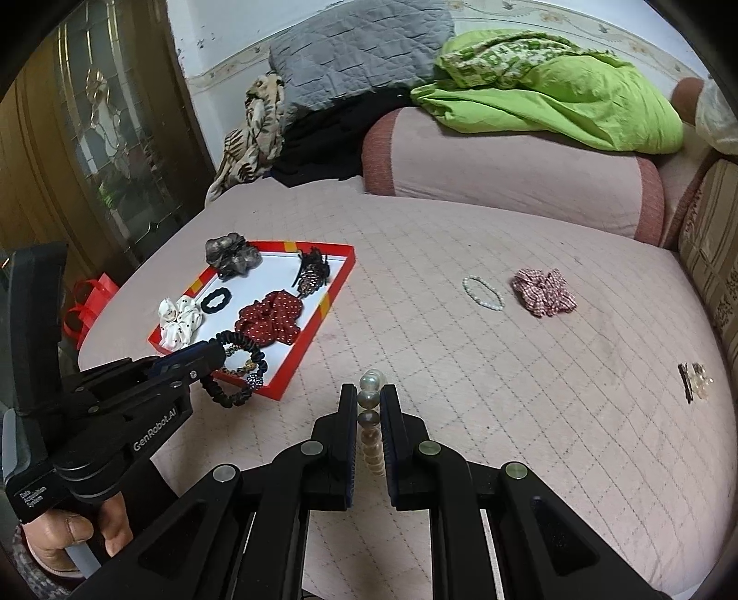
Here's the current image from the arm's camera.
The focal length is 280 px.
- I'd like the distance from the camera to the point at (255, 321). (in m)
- 0.34 metres
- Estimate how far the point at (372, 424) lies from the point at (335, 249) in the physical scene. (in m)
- 0.37 metres
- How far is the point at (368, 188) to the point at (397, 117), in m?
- 0.21 metres
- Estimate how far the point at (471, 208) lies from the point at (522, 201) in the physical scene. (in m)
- 0.13 metres
